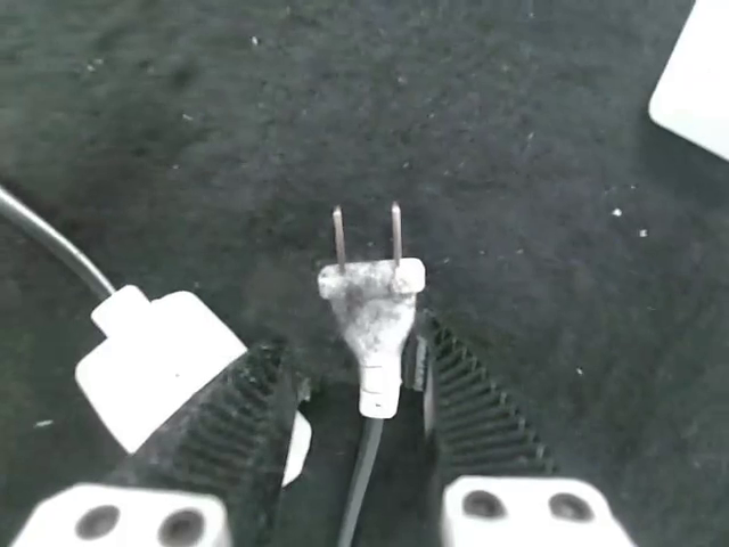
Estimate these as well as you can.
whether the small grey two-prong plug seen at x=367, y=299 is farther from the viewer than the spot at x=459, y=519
yes

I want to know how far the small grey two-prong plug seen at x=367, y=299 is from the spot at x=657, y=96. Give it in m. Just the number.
0.082

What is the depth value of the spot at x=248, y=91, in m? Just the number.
0.118

